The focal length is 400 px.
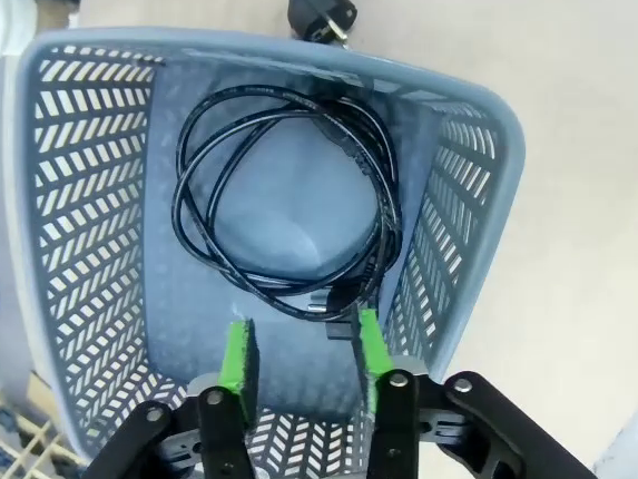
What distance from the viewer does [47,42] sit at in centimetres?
13.5

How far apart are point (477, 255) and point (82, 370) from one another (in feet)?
0.881

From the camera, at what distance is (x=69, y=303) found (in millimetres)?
223

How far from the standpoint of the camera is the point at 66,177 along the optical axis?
0.196 meters

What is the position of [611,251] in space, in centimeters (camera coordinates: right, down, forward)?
(22.7, 0.9, 25.6)

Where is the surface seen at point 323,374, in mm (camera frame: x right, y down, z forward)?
(4, 115, 332)

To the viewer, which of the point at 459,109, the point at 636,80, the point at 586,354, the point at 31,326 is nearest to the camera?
the point at 459,109

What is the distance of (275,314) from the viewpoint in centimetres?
31.6

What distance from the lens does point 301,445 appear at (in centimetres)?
32.0

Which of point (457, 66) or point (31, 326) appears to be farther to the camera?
point (31, 326)

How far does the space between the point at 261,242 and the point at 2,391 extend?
9.477 ft

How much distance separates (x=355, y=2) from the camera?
0.225 m

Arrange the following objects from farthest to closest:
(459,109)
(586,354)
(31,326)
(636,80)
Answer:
(31,326)
(586,354)
(636,80)
(459,109)

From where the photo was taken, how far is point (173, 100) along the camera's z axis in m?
0.262

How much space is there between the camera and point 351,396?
0.336 m

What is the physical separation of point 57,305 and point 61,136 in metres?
0.103

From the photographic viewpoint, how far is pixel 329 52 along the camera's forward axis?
12.5cm

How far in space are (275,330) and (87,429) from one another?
0.585ft

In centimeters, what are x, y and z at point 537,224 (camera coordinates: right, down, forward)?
(15.6, -1.1, 26.0)

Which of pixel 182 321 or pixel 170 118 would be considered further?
pixel 182 321

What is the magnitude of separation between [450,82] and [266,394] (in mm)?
313

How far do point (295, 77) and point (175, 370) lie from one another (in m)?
0.283

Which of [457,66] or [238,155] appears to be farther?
[238,155]
